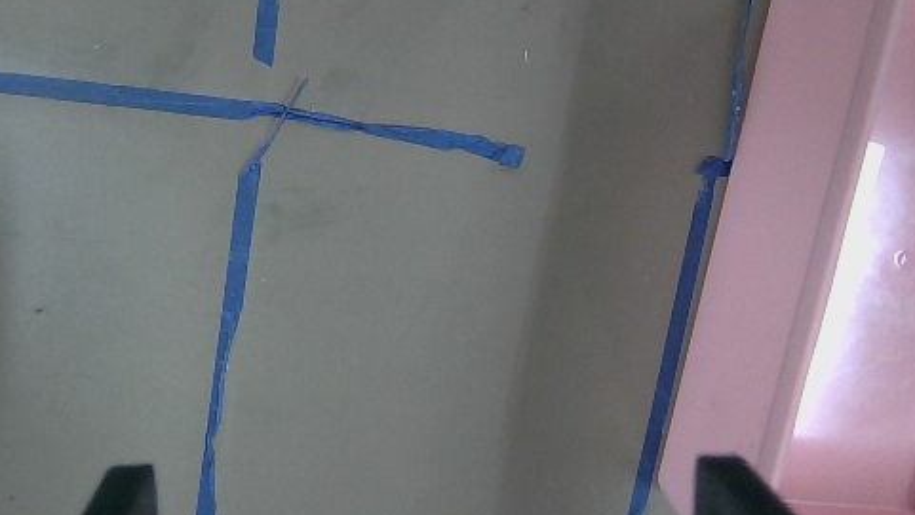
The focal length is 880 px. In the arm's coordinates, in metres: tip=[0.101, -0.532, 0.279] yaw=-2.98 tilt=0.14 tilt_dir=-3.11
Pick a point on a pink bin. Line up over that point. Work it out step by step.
Pink bin: at (851, 455)
Where the gripper would land: (304, 213)
Offset right in the picture ≈ 0.306 m
Offset up in the picture ≈ -0.155 m
Picture right, in the arm's axes = (cos(yaw), sin(yaw)) = (cos(-2.98), sin(-2.98)) = (-0.987, -0.161)
Picture up, in the arm's axes = (-sin(yaw), cos(yaw)) = (0.161, -0.987)
Move = offset right × picture right + offset up × picture up = 0.306 × (-0.987, -0.161) + (-0.155) × (0.161, -0.987) = (-0.327, 0.104) m
Target = tip + move = (0.101, -0.532) + (-0.327, 0.104) = (-0.226, -0.428) m
Distance to move = √((-0.327)² + 0.104²) = 0.343 m
Lined up before moving (within 0.02 m)? 0.343 ≥ 0.02, so no
